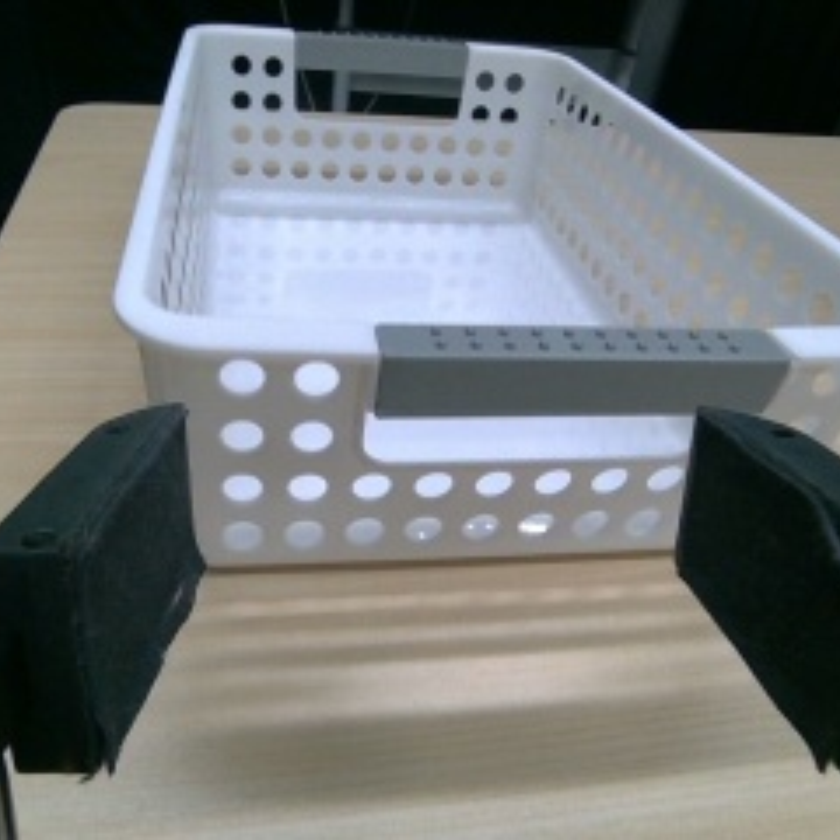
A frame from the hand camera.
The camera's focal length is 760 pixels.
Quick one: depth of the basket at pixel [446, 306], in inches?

11.8 inches.

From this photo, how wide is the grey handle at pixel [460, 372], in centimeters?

1.6 centimeters.

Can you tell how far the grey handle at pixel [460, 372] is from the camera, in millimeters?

133 millimeters.

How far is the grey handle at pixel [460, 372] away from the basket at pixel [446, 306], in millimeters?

170 millimeters.

